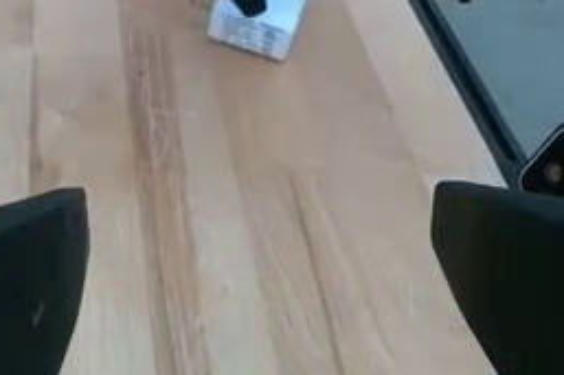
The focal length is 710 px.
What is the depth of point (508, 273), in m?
0.086
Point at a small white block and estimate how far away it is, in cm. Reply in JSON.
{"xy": [264, 33], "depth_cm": 38.4}
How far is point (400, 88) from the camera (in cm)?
39.2
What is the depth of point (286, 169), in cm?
34.1
